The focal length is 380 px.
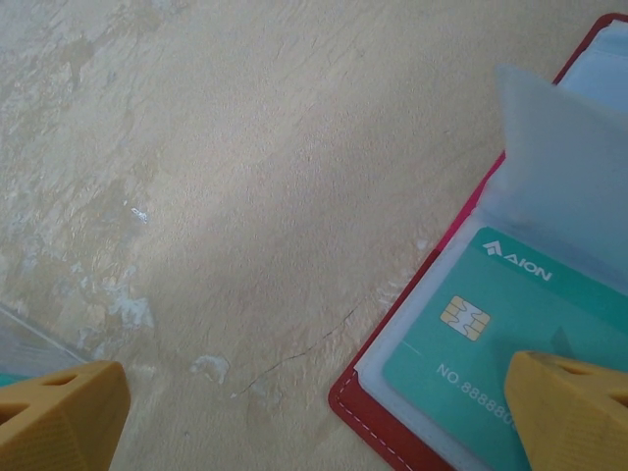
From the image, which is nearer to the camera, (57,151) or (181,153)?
(181,153)

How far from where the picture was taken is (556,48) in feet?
0.44

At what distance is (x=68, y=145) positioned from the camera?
0.20m

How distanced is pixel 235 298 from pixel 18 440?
0.265 ft

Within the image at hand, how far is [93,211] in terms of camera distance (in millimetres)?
180

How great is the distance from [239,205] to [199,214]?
0.02m

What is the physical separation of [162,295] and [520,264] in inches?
4.97

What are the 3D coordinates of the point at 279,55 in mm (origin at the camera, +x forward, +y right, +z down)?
(178, -14, -83)

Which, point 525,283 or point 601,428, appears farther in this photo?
point 525,283

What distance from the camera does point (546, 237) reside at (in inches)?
4.21

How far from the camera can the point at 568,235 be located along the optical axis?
0.10 metres

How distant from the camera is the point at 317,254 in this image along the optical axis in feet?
0.44

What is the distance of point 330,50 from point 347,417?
146mm

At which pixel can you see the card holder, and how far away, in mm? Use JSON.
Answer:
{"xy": [368, 427], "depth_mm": 107}

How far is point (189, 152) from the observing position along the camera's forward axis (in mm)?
174

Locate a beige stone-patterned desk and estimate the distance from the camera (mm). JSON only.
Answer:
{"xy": [246, 196], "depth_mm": 154}

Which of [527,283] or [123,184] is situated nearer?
[527,283]

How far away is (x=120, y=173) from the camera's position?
184mm

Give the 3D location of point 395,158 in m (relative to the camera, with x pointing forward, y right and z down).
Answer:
(0.139, 0.031, -0.027)

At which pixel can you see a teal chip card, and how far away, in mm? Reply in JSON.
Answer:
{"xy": [510, 325], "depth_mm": 101}
